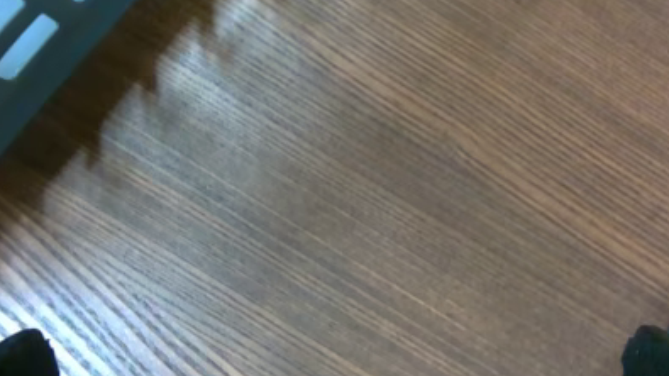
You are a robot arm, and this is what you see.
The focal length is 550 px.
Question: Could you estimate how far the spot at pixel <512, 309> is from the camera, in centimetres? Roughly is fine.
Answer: 22cm.

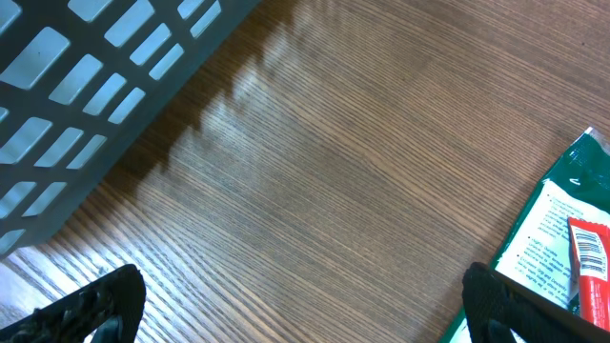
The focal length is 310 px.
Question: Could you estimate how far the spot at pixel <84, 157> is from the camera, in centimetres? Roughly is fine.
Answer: 20cm.

